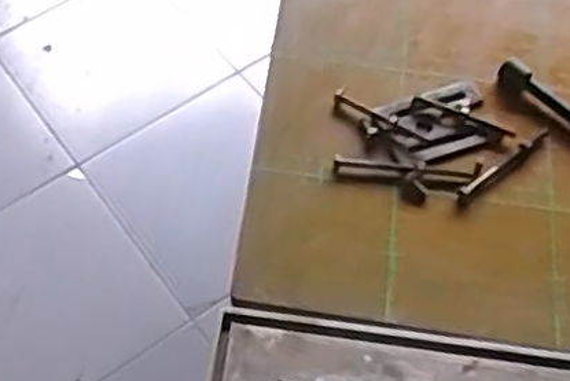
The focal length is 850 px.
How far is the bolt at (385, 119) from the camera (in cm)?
59.6
